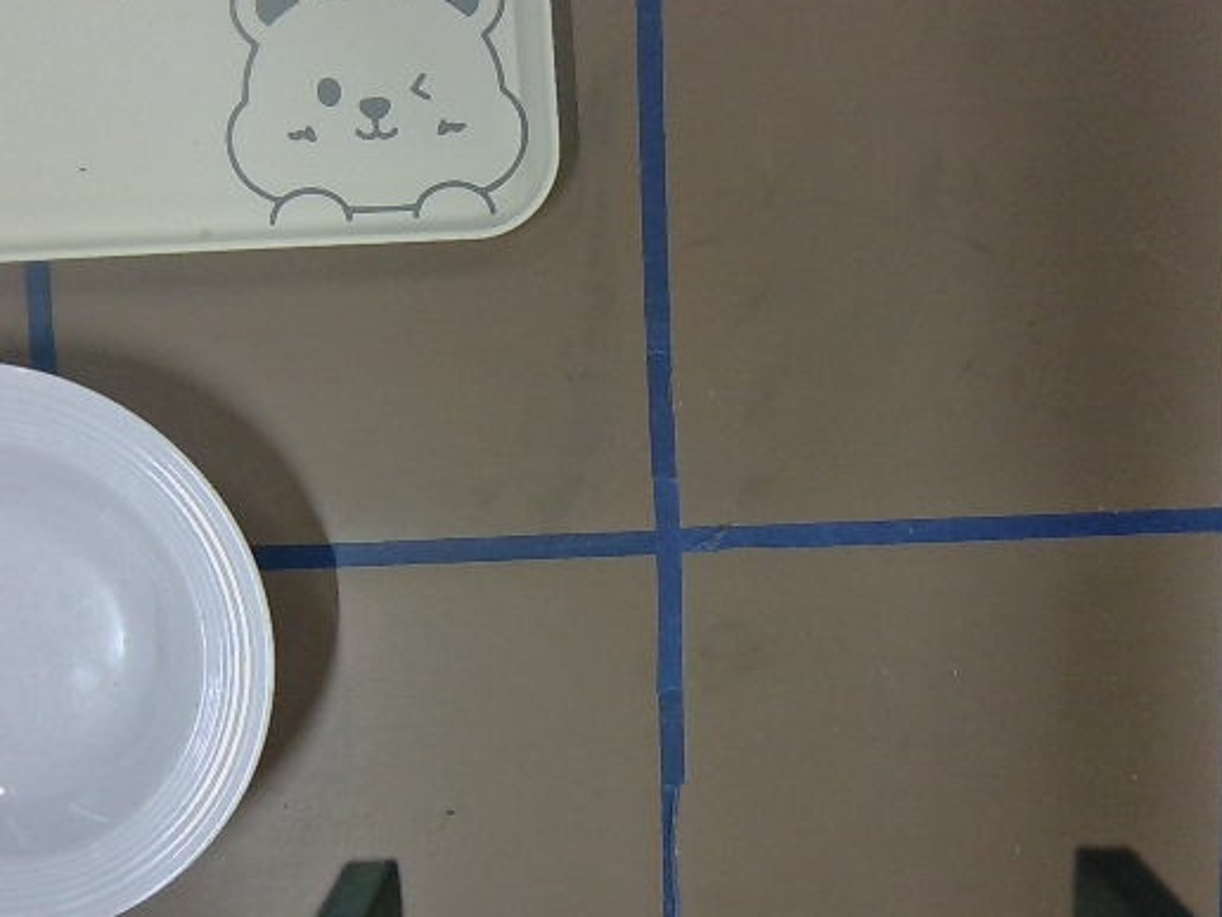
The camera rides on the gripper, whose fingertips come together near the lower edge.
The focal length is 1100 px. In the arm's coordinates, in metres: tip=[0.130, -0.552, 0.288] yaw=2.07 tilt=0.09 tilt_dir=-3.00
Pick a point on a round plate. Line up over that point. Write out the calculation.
Round plate: pixel (79, 617)
Going straight down, the gripper lands at: (658, 604)
Gap right in the image ≈ -0.235 m
Gap up in the image ≈ 0.002 m
Image right, in the arm's axes = (cos(yaw), sin(yaw)) = (cos(2.07), sin(2.07)) = (-0.479, 0.878)
Image up, in the arm's axes = (-sin(yaw), cos(yaw)) = (-0.878, -0.479)
Move = gap right × image right + gap up × image up = -0.235 × (-0.479, 0.878) + 0.002 × (-0.878, -0.479) = (0.111, -0.207) m
New position = tip + move = (0.130, -0.552) + (0.111, -0.207) = (0.241, -0.759) m
Length of the move = √(0.111² + (-0.207)²) = 0.235 m
Lined up already (within 0.02 m)? 0.235 ≥ 0.02, so no
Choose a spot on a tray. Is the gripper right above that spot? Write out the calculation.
Tray: pixel (114, 84)
Going straight down, the gripper lands at: (658, 604)
Gap right in the image ≈ -0.207 m
Gap up in the image ≈ 0.211 m
Image right, in the arm's axes = (cos(yaw), sin(yaw)) = (cos(2.07), sin(2.07)) = (-0.479, 0.878)
Image up, in the arm's axes = (-sin(yaw), cos(yaw)) = (-0.878, -0.479)
Move = gap right × image right + gap up × image up = -0.207 × (-0.479, 0.878) + 0.211 × (-0.878, -0.479) = (-0.086, -0.283) m
New position = tip + move = (0.130, -0.552) + (-0.086, -0.283) = (0.044, -0.835) m
Length of the move = √((-0.086)² + (-0.283)²) = 0.296 m
Lined up (within 0.02 m)? 0.296 ≥ 0.02, so no
